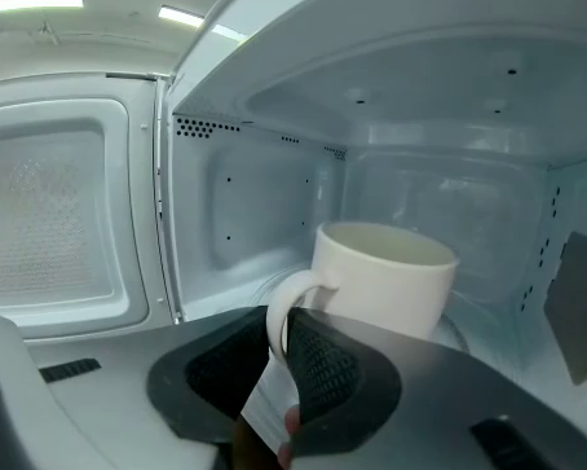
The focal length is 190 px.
Tell me how far into the scene point (250, 242) sits, measured from the camera.
Answer: Point (250, 242) lies at roughly 22.8 cm from the camera.
Please report the distance between the lens and point (160, 181).
Answer: Seen from the camera, point (160, 181) lies at a depth of 13.6 cm.
Now find how far point (250, 242) is from point (160, 181).
Answer: A straight line from point (160, 181) to point (250, 242) would be 12.0 cm long.
If I'm looking through this camera, how far away is point (181, 168)?
Answer: The depth of point (181, 168) is 13.8 cm.
Camera-to-point (144, 325) range?
Answer: The image puts point (144, 325) at a depth of 16.0 cm.
between point (226, 159) and point (237, 251) which is further from camera
Answer: For point (226, 159) versus point (237, 251), the deeper object is point (237, 251).
What is the depth value of point (175, 153)?
Answer: The depth at point (175, 153) is 13.0 cm.
